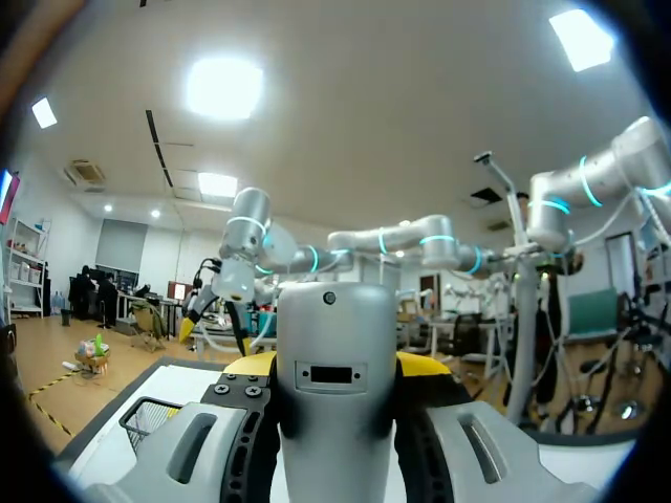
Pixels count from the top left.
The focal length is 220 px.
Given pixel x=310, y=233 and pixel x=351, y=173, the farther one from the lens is pixel x=310, y=233.
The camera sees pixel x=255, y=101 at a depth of 1.49 m.
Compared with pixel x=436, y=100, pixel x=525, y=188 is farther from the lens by 0.92 m.
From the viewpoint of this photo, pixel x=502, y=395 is 1.44 m away.
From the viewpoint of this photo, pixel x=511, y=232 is 3.69 m away.
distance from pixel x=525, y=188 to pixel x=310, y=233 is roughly 4.14 m
